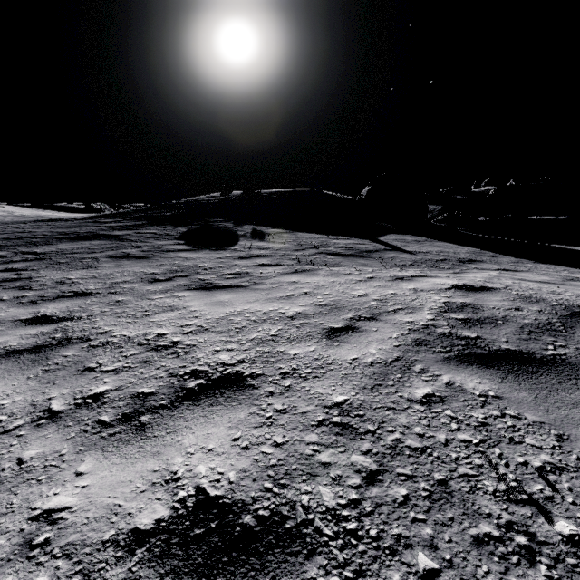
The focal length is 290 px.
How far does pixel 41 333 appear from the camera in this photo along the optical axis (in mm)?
3449

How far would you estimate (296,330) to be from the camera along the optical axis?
9.81 ft

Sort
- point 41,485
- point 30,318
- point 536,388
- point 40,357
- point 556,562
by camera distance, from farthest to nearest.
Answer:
point 30,318 > point 40,357 > point 536,388 > point 41,485 > point 556,562

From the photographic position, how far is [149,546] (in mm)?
1113

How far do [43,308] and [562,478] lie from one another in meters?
5.75

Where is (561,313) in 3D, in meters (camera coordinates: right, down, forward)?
(2.98, 0.25, 3.18)

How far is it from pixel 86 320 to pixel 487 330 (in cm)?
468

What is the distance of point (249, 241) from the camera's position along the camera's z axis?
32.5 feet

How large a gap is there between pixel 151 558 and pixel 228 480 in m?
0.38

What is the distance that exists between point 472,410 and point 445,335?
3.36 ft

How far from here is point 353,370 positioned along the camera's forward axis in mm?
2201

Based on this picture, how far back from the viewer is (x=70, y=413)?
193cm

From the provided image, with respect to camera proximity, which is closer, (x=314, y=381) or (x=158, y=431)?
(x=158, y=431)

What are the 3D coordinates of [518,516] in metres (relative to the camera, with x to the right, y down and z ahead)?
(0.96, 0.94, 1.21)

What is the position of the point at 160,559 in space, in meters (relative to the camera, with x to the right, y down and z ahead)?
(-0.48, 1.00, 1.07)

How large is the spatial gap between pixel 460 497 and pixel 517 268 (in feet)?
25.8

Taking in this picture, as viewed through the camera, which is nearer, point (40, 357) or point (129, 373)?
point (129, 373)

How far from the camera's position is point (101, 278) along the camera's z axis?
581cm

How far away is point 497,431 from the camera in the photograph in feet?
5.35

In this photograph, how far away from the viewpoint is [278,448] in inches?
60.4

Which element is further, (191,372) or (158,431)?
(191,372)

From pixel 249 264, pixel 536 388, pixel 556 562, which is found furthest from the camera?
pixel 249 264

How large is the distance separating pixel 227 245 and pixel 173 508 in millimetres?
8441
